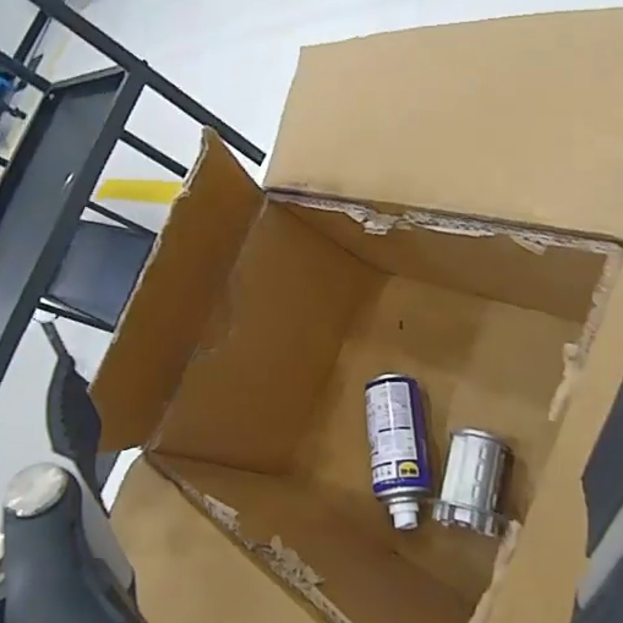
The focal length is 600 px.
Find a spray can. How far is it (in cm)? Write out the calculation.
Location: (394, 414)
Edge pixels: (391, 373), (405, 529)
Size in the image = √((405 − 391)² + (529 − 373)²) = 157 px
True size ≈ 11.3 cm
Distance = focal length × true size / size in the image = 600 × 11.3 / 157 = 43.2 cm
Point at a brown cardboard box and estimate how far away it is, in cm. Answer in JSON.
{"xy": [449, 208], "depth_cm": 35.0}
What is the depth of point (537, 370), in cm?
44.0
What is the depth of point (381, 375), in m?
0.480
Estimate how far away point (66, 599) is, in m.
0.065
